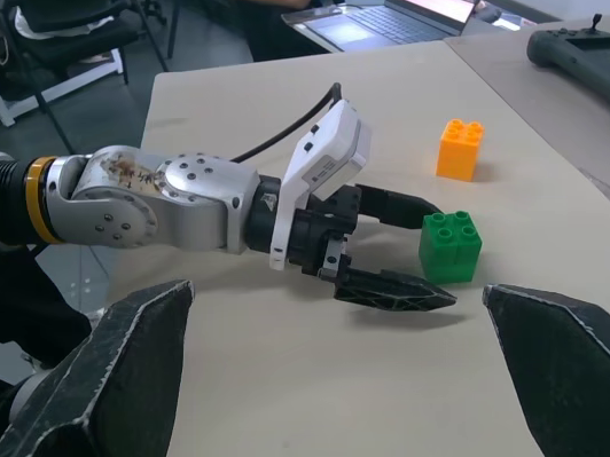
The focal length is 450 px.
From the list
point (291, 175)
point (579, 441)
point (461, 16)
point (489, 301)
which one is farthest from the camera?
point (461, 16)

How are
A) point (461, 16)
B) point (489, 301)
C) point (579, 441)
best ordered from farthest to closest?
point (461, 16)
point (489, 301)
point (579, 441)

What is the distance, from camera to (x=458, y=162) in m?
0.38

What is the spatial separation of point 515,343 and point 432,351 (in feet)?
0.60

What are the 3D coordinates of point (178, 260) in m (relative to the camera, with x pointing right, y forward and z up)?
(-0.093, 0.336, -0.024)

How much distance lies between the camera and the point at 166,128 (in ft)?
1.59

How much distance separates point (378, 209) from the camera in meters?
0.32

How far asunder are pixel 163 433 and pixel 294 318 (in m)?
0.21

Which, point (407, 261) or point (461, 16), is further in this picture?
point (461, 16)

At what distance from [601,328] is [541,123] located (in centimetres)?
43.7

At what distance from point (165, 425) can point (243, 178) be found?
22.0cm

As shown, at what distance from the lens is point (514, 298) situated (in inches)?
3.57

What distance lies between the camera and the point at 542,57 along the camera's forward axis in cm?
52.9

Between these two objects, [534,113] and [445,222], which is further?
[534,113]

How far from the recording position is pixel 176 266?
13.06 inches

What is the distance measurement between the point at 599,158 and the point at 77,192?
0.41m

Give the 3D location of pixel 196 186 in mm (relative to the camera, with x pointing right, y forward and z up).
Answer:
(-66, 281, 26)

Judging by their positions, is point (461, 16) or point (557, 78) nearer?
point (557, 78)

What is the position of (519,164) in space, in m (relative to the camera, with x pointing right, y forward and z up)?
(0.187, 0.397, 0.056)

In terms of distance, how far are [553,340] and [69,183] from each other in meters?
0.28

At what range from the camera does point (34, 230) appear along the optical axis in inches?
11.33

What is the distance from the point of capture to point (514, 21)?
1118mm

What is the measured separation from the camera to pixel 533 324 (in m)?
0.08
